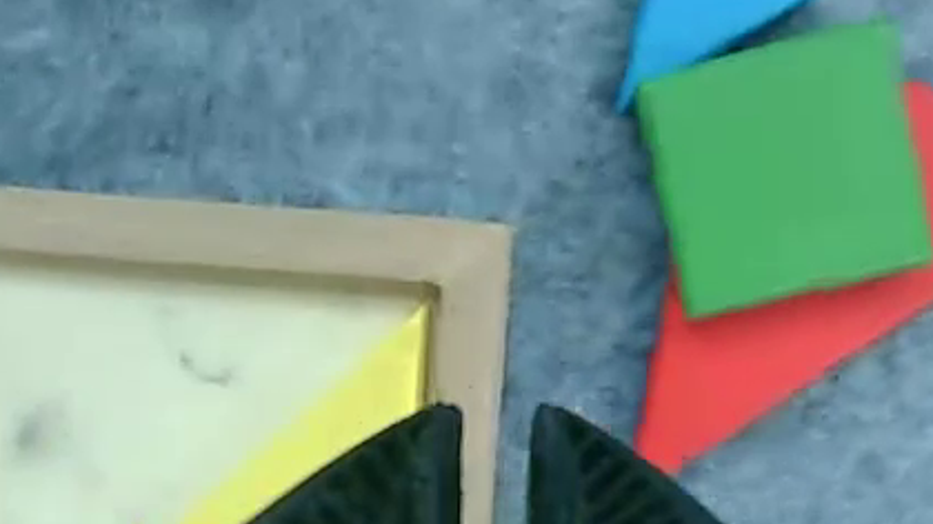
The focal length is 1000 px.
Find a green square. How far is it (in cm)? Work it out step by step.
Location: (778, 140)
Edges: (660, 198), (909, 140)
Span in the image = sqrt((909 - 660)^2 + (198 - 140)^2) = 256 px
Physical span: about 3.4 cm
Distance = focal length * physical span / span in the image = 1000 * 3.4 / 256 = 13.3 cm
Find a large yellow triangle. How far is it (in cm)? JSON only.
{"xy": [383, 391], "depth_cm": 16.0}
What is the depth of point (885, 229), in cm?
13.7
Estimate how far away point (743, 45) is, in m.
0.156
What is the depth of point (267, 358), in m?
0.167
